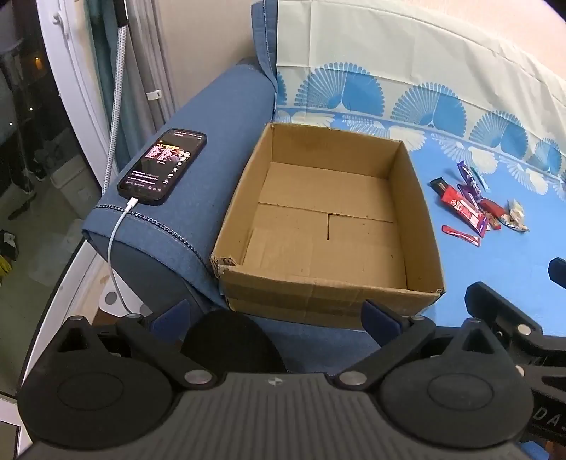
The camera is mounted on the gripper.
1. Which is the far one, the surface at column 344, row 51 or the surface at column 378, row 365?
the surface at column 344, row 51
2. Which is the far one, the surface at column 242, row 194 or the surface at column 134, row 84?
the surface at column 134, row 84
3. Which is the far one, the surface at column 475, row 102 or the surface at column 322, row 275?
the surface at column 475, row 102
4. Give an estimate of the distance between the surface at column 378, row 365 and the surface at column 344, row 51.
80 centimetres
